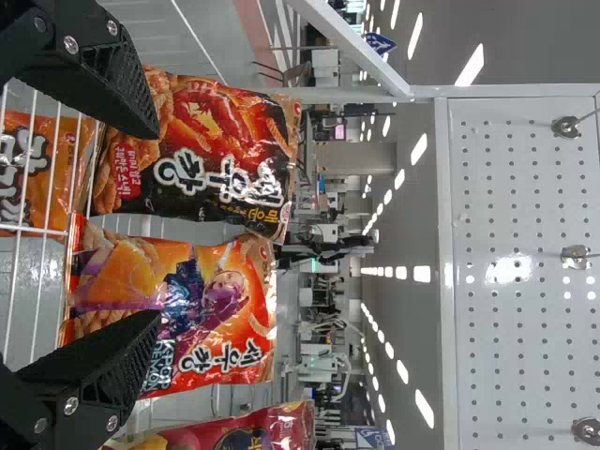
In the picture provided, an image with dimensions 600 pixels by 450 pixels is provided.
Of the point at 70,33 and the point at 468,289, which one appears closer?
the point at 70,33

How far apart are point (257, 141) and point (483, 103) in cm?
25.9

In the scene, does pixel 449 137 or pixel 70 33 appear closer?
pixel 70 33

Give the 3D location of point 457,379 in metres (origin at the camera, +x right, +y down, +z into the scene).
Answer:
(0.159, 0.163, 0.381)

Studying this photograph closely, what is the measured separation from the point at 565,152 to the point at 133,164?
449 millimetres

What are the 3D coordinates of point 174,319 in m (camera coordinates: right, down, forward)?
(-0.119, 0.089, 0.338)

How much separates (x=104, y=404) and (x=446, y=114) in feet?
1.386

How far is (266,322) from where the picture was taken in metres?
0.402

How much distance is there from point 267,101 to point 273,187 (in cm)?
9.3

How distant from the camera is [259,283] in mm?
403

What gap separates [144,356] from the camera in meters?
0.134

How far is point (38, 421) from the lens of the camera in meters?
0.082

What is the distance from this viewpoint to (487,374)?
380 millimetres

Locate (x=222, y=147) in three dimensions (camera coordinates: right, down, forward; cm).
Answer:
(-8.1, -7.5, 36.9)

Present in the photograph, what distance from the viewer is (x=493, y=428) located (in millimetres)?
367

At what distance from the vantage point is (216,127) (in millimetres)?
366

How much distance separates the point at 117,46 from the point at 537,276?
0.421m

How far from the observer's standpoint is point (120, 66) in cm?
13.3

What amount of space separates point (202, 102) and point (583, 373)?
46.7cm

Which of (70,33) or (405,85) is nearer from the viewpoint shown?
(70,33)

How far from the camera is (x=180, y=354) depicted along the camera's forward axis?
339 mm
